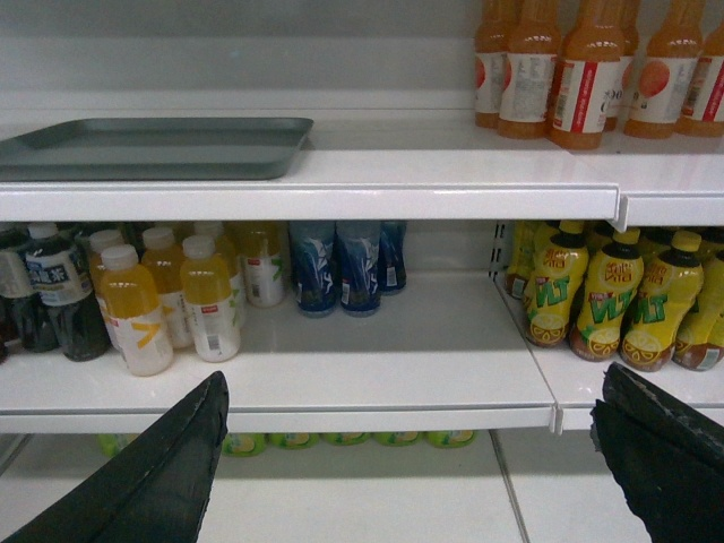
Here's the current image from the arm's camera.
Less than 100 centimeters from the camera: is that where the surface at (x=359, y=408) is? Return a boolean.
True
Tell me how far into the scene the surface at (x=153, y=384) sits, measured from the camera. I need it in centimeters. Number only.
63.4
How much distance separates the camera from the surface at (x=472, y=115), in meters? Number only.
0.752
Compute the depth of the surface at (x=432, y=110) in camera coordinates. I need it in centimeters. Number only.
74.6
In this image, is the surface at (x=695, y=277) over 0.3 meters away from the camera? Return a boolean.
True
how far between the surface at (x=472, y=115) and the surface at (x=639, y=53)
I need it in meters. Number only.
0.249
